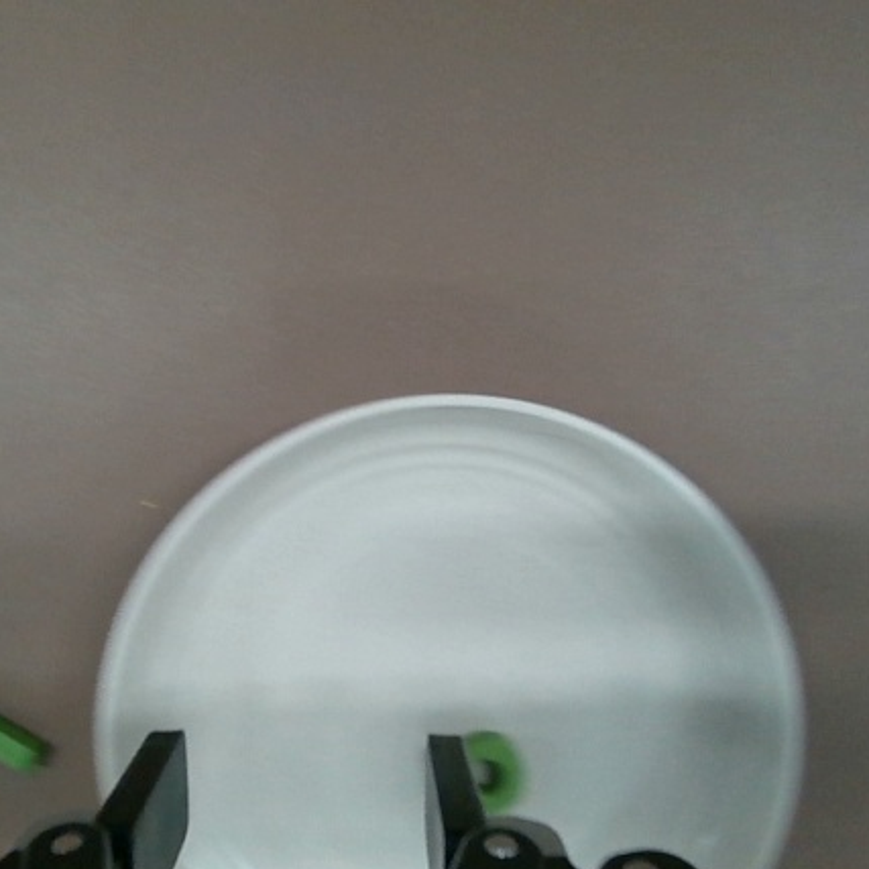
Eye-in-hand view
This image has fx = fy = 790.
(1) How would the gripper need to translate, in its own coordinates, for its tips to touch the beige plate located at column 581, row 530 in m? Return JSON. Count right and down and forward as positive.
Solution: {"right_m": 0.077, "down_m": -0.040, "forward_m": 0.074}
